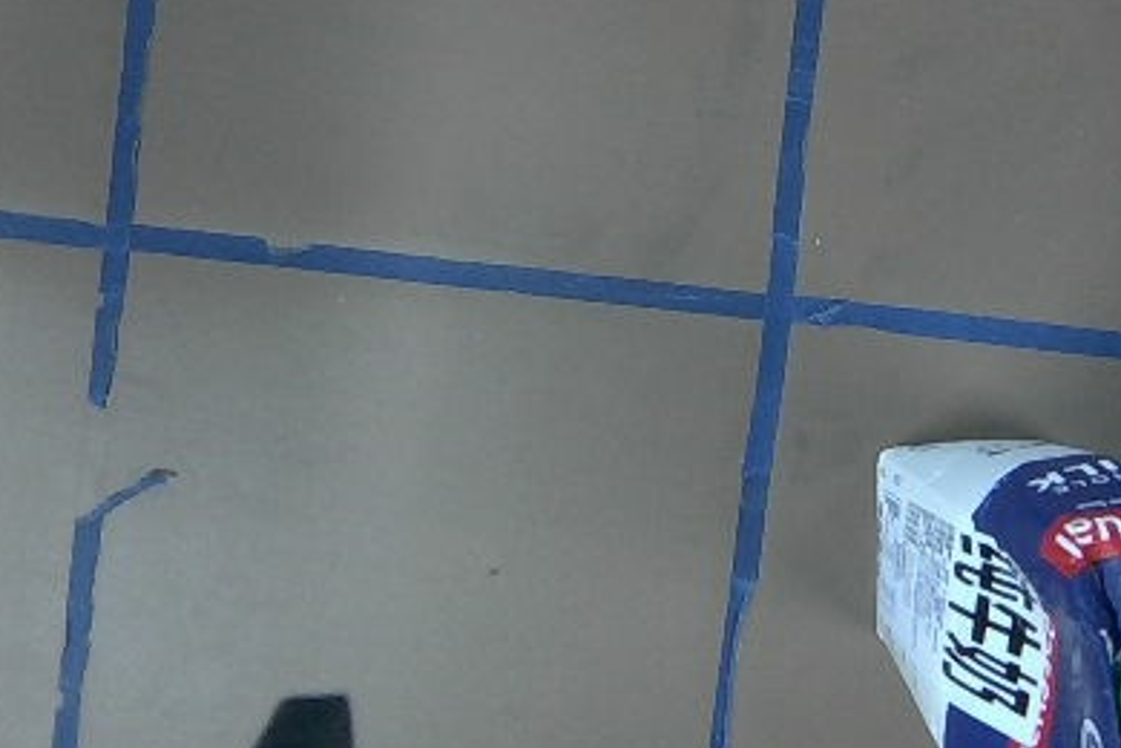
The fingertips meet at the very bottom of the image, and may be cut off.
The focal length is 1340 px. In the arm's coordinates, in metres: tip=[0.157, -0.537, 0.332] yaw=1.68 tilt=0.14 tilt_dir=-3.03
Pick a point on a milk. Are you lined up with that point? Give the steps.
Milk: at (1079, 680)
Spot straight below the gripper: (690, 413)
Offset right in the image ≈ 0.088 m
Offset up in the image ≈ -0.048 m
Image right, in the arm's axes = (cos(yaw), sin(yaw)) = (cos(1.68), sin(1.68)) = (-0.109, 0.994)
Image up, in the arm's axes = (-sin(yaw), cos(yaw)) = (-0.994, -0.109)
Move = offset right × image right + offset up × image up = 0.088 × (-0.109, 0.994) + (-0.048) × (-0.994, -0.109) = (0.038, 0.093) m
Goal = tip + move = (0.157, -0.537) + (0.038, 0.093) = (0.195, -0.444) m
Length of the move = √(0.038² + 0.093²) = 0.100 m
Lined up (within 0.02 m)? 0.100 ≥ 0.02, so no
